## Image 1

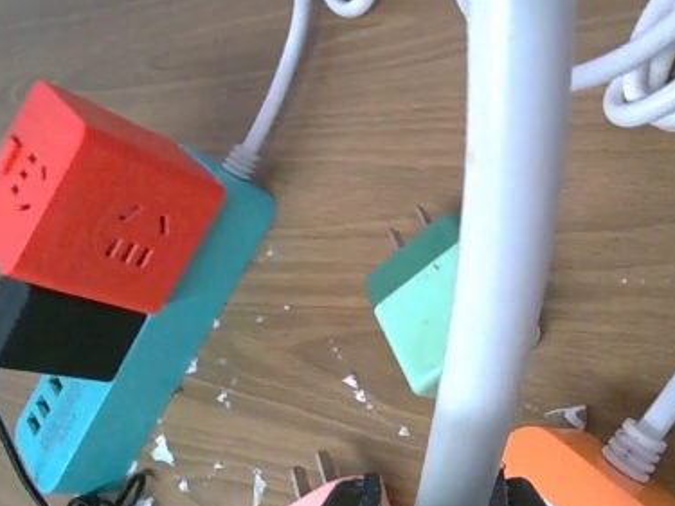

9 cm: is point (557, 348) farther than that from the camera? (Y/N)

Y.

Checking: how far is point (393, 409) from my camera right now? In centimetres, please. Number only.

24.3

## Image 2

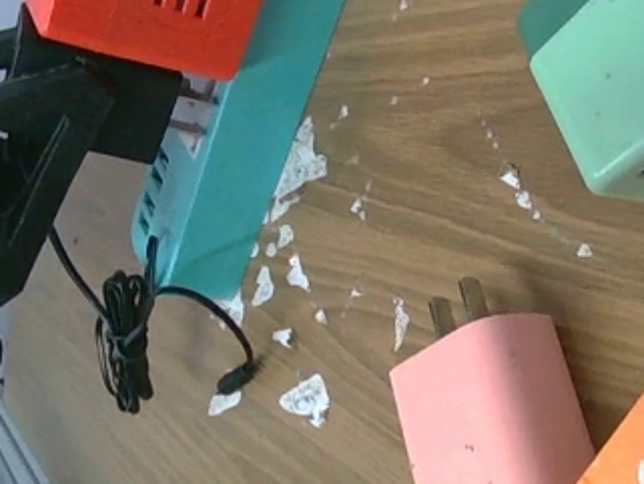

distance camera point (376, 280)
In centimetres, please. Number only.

24.5

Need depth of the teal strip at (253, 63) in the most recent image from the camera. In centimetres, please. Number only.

26.6

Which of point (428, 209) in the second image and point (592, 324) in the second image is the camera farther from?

point (428, 209) in the second image

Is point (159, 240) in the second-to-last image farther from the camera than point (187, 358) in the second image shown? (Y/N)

N.

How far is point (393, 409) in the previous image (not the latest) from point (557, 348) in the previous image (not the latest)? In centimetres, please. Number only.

6.4

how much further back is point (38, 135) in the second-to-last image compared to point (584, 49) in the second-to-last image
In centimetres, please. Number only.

3.5

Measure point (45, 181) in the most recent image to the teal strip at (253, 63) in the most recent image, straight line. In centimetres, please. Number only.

7.6

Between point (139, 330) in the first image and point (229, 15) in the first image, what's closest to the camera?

point (139, 330) in the first image

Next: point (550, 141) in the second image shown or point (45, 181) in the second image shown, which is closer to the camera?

point (550, 141) in the second image shown

